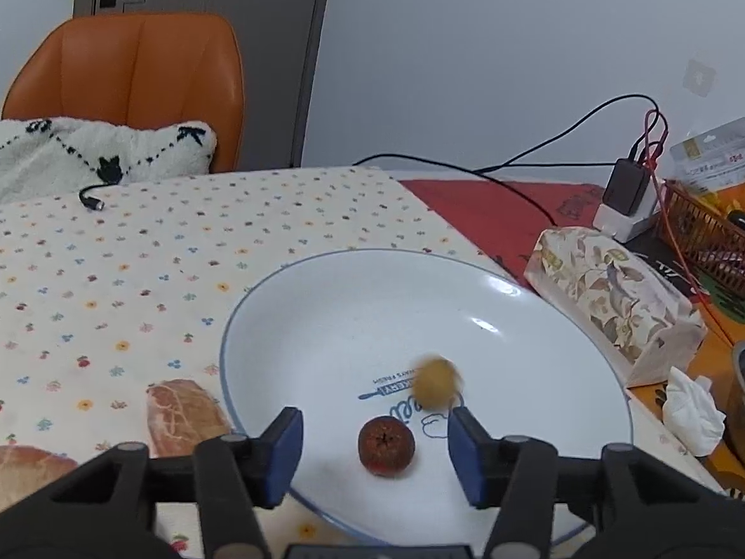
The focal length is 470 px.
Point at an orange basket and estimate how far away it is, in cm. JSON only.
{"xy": [712, 244], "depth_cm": 51.2}
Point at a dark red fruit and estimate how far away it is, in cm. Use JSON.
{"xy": [383, 438], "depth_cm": 19.3}
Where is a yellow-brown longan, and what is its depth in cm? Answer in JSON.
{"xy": [437, 381], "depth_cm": 23.2}
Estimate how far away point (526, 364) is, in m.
0.266
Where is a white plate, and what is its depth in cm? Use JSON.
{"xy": [331, 335], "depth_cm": 26.2}
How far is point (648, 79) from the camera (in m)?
0.645
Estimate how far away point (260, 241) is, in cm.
35.0
